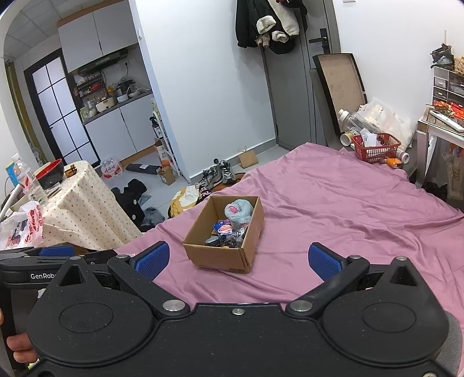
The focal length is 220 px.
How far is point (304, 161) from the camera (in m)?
0.82
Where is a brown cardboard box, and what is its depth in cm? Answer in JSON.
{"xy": [217, 255], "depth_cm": 47.1}
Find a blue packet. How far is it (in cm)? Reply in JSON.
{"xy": [223, 226], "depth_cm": 59.5}
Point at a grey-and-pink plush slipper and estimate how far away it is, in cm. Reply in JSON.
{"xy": [239, 210], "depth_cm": 57.6}
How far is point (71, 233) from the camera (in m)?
0.54
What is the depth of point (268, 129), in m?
1.90
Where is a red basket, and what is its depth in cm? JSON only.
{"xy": [376, 150], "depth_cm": 71.8}
